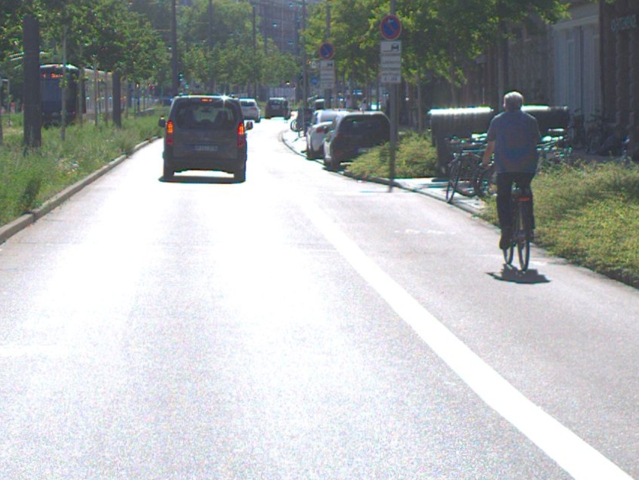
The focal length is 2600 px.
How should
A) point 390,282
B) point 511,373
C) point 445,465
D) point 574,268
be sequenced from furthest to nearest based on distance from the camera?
point 574,268
point 390,282
point 511,373
point 445,465

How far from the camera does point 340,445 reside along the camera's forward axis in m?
12.1

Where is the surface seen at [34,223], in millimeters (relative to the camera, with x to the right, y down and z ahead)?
(-3389, -200, 30899)

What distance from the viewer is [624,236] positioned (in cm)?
2669

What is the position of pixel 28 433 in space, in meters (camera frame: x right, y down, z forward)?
(-1.39, 0.92, 12.42)

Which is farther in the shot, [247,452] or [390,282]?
[390,282]

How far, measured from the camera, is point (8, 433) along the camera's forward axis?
12219 millimetres

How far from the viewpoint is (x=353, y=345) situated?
17.2 m

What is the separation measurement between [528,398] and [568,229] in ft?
52.5

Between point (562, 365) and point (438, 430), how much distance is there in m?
3.75

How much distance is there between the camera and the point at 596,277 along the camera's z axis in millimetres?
25547

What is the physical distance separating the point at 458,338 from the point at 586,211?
44.2ft

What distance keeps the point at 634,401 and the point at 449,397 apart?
1.02 metres

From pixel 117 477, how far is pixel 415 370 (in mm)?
5140

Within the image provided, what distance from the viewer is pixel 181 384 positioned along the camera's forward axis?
1462cm

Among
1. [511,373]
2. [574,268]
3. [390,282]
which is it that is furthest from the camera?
[574,268]

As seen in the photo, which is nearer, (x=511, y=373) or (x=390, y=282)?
(x=511, y=373)

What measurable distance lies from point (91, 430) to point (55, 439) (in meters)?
0.39

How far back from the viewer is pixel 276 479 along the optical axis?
10925 mm

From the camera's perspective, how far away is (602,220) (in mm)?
29107

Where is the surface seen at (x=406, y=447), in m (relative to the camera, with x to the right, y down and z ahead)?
(0.40, 0.95, 12.08)

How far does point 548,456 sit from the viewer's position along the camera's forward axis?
11807 mm

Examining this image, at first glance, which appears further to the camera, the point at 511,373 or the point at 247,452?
the point at 511,373
